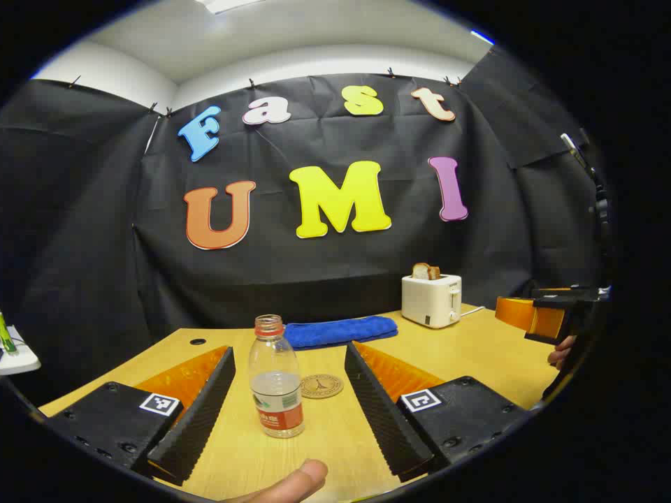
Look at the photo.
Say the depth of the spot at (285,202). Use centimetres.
75.4 centimetres
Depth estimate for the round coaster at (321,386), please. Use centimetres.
33.9 centimetres
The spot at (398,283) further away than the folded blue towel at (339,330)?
yes
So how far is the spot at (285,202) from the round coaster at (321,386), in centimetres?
65.6 centimetres
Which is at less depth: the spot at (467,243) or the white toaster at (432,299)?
the white toaster at (432,299)
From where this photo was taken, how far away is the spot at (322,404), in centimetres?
28.6 centimetres
